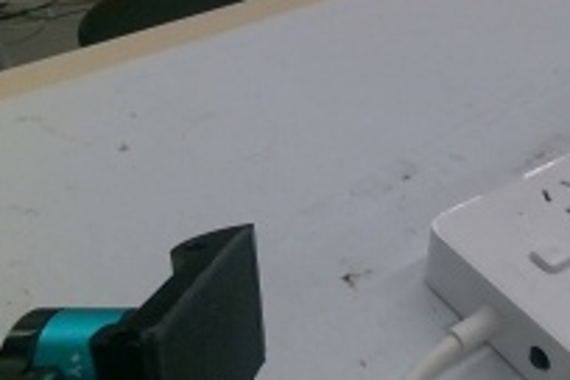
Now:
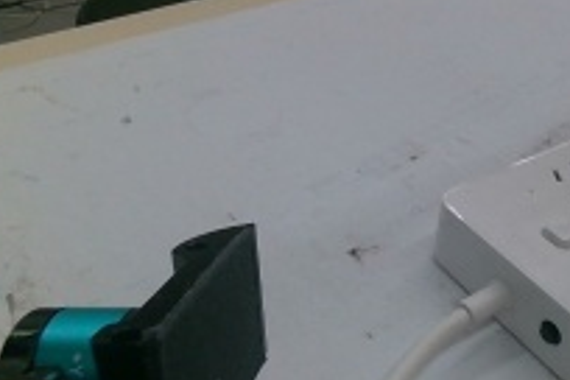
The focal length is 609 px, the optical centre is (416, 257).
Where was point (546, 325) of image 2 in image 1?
[535, 351]
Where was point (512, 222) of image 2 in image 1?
[501, 246]
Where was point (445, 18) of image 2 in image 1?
[438, 27]
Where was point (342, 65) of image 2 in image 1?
[335, 82]
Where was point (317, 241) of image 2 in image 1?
[311, 267]
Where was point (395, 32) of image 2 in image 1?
[388, 44]
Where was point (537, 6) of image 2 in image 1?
[531, 11]
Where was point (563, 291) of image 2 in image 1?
[550, 318]
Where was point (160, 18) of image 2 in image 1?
[155, 39]
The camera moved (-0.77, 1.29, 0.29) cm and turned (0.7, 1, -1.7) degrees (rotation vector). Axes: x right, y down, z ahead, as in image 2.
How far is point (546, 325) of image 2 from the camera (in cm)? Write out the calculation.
Same point in image 1: (535, 351)
Lens distortion: small
With the camera's turn undone = (535, 351) rotated by (-0.7, -1, 1.7) degrees = (521, 362)
Disparity in y = 362 − 325 = 37 px
Pixels from centre = 362 − 257 = 105 px
Depth = (focal length × move down − pixels from centre × move ahead) / disparity = (609 × 1.29 − 105 × 0.29) / 37 = (785.61 − 30.45) / 37 = 755.16 / 37 = 20.4 cm
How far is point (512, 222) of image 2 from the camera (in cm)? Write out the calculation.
Same point in image 1: (501, 246)
Lens distortion: small
With the camera's turn undone = (501, 246) rotated by (-0.7, -1, 1.7) degrees = (490, 256)
Disparity in y = 256 − 222 = 34 px
Pixels from centre = 256 − 257 = -1 px
Depth = (focal length × move down − pixels from centre × move ahead) / disparity = (609 × 1.29 − (-1) × 0.29) / 34 = (785.61 − (-0.29)) / 34 = 785.9 / 34 = 23.1 cm
